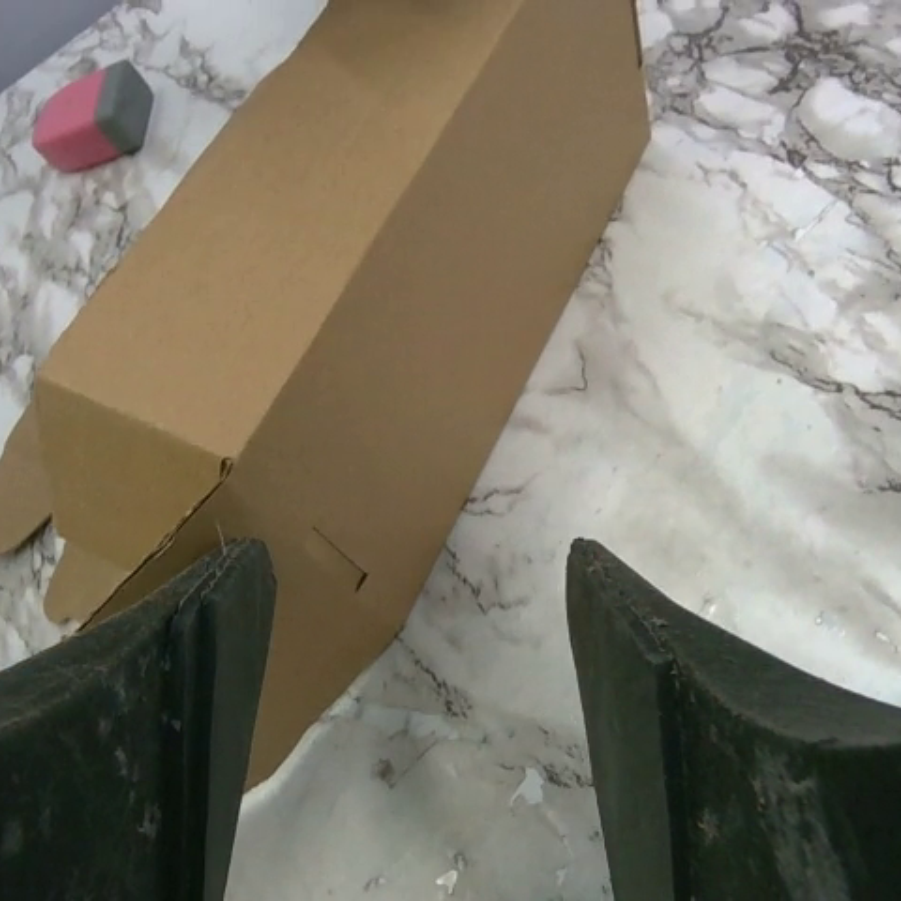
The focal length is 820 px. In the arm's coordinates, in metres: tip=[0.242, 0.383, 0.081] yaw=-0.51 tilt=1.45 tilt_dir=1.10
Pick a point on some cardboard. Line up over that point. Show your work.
Cardboard: pixel (282, 376)
Going straight down, the gripper lands at: (513, 667)
Gap right in the image ≈ -0.016 m
Gap up in the image ≈ 0.026 m
Image right, in the arm's axes = (cos(yaw), sin(yaw)) = (cos(-0.51), sin(-0.51)) = (0.873, -0.488)
Image up, in the arm's axes = (-sin(yaw), cos(yaw)) = (0.488, 0.873)
Move = gap right × image right + gap up × image up = -0.016 × (0.873, -0.488) + 0.026 × (0.488, 0.873) = (-0.001, 0.031) m
New position = tip + move = (0.242, 0.383) + (-0.001, 0.031) = (0.241, 0.414) m
Distance to move = √((-0.001)² + 0.031²) = 0.031 m
Lined up before moving (within 0.02 m)? 0.031 ≥ 0.02, so no
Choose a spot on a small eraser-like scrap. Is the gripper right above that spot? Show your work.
Small eraser-like scrap: pixel (92, 117)
Going straight down, the gripper lands at: (513, 667)
Gap right in the image ≈ -0.176 m
Gap up in the image ≈ 0.265 m
Image right, in the arm's axes = (cos(yaw), sin(yaw)) = (cos(-0.51), sin(-0.51)) = (0.873, -0.488)
Image up, in the arm's axes = (-sin(yaw), cos(yaw)) = (0.488, 0.873)
Move = gap right × image right + gap up × image up = -0.176 × (0.873, -0.488) + 0.265 × (0.488, 0.873) = (-0.024, 0.317) m
New position = tip + move = (0.242, 0.383) + (-0.024, 0.317) = (0.218, 0.700) m
Distance to move = √((-0.024)² + 0.317²) = 0.318 m
Lined up (within 0.02 m)? 0.318 ≥ 0.02, so no
